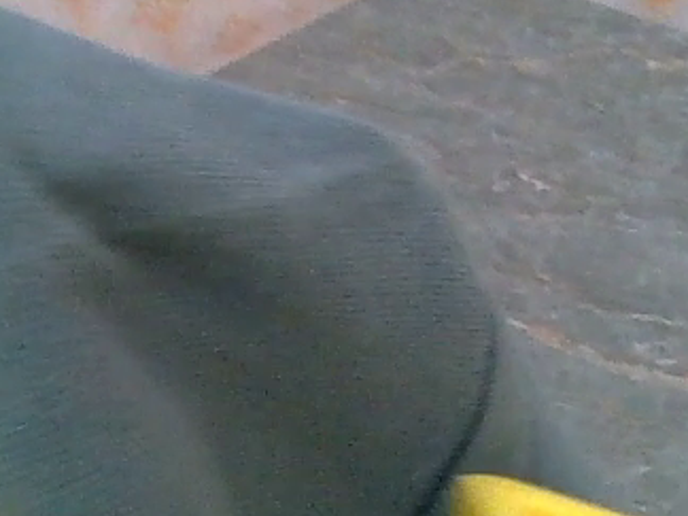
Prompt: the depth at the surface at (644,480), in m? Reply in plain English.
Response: Its depth is about 0.383 m.

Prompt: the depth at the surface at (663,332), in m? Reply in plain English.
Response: Its depth is about 0.440 m.

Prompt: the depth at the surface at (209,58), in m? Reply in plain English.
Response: Its depth is about 0.779 m.

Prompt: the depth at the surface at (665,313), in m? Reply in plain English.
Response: Its depth is about 0.449 m.

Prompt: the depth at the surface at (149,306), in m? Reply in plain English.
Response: Its depth is about 0.073 m.

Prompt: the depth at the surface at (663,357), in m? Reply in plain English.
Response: Its depth is about 0.429 m.

